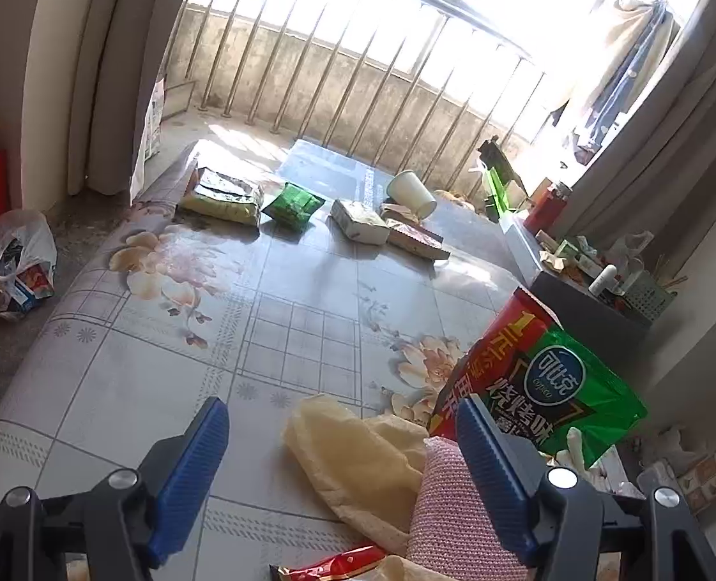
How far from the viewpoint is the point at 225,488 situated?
20.1 cm

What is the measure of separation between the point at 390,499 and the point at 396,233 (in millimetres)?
352

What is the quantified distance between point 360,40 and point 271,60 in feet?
1.543

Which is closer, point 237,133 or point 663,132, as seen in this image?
point 663,132

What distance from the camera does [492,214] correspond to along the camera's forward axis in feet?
4.618

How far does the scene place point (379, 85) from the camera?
1.852 m

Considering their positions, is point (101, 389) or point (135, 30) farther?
point (135, 30)

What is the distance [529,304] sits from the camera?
0.317 meters

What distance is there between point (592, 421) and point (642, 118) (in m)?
1.121

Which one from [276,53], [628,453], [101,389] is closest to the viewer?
[101,389]

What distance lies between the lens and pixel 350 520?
0.209m

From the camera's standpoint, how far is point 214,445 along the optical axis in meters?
0.097

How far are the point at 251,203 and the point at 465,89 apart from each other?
1.841 metres

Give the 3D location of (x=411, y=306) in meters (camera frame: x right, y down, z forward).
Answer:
(0.058, 0.017, 0.426)

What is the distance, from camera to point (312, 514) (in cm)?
21.1

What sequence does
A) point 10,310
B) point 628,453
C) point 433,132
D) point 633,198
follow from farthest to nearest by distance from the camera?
point 433,132, point 628,453, point 633,198, point 10,310

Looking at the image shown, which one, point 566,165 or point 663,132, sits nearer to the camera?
point 663,132

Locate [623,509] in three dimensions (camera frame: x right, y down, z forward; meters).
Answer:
(0.062, 0.050, 0.065)

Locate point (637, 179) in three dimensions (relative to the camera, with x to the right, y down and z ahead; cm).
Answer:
(93.0, -37.8, 103.4)

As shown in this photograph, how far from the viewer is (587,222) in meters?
1.194

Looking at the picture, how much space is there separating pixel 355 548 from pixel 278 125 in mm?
2138

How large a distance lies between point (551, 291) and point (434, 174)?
1.352m

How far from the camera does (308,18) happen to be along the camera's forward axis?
1630mm
